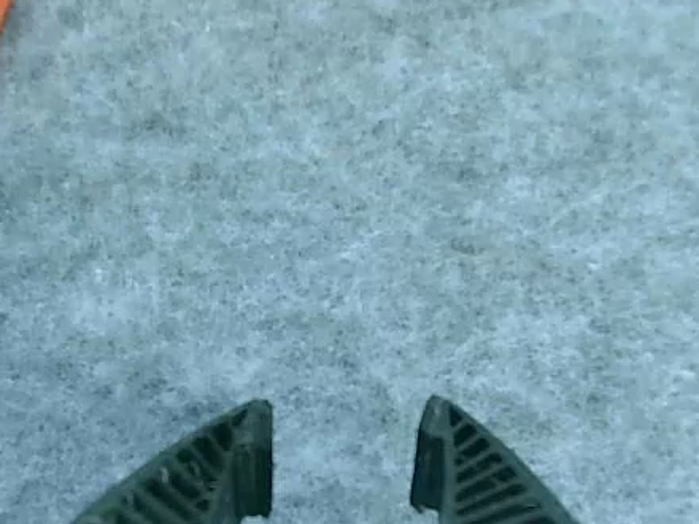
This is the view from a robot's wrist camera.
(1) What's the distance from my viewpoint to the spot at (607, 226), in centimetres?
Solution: ~15.6 centimetres.
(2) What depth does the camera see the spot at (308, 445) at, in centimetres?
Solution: ~14.4 centimetres.
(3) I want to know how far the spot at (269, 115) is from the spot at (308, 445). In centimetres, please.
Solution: ~7.5 centimetres.
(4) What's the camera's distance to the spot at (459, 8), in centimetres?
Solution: ~17.3 centimetres.
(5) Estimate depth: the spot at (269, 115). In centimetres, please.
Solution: ~16.5 centimetres.
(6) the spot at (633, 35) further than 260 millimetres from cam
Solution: No.
